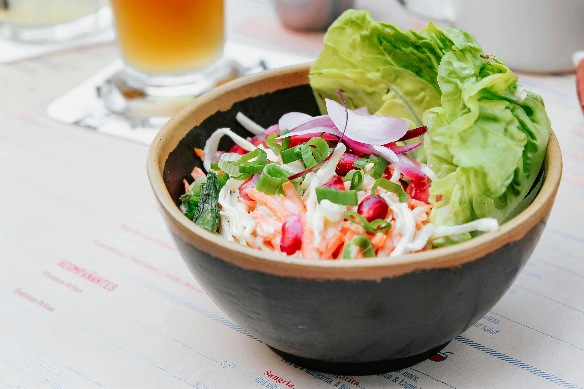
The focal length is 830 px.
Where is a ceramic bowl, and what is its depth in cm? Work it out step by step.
Position in the image: (334, 289)
Edge pixels: (148, 169), (478, 318)
Apparent size = √((478 - 148)² + (318 - 169)²) = 362 px
Actual size ≈ 12.9 cm
Depth = focal length × actual size / apparent size = 830 × 12.9 / 362 = 29.6 cm
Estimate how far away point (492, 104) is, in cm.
32.6
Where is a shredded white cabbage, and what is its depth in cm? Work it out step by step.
Position in the image: (468, 227)
Edge pixels: (432, 235), (498, 222)
Apparent size = √((498 - 432)² + (235 - 222)²) = 67 px
Actual size ≈ 2.5 cm
Depth = focal length × actual size / apparent size = 830 × 2.5 / 67 = 31.0 cm
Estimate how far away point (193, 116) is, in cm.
37.2
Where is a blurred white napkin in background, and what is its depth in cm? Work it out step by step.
Position in the image: (147, 127)
Edge pixels: (49, 115), (313, 57)
Apparent size = √((313 - 49)² + (115 - 57)²) = 270 px
Actual size ≈ 18.4 cm
Depth = focal length × actual size / apparent size = 830 × 18.4 / 270 = 56.6 cm
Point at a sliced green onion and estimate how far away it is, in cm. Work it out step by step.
Position in the image: (242, 163)
Edge pixels: (211, 167), (265, 160)
Apparent size = √((265 - 211)² + (167 - 160)²) = 54 px
Actual size ≈ 2.3 cm
Depth = focal length × actual size / apparent size = 830 × 2.3 / 54 = 35.4 cm
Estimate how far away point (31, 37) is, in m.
0.65
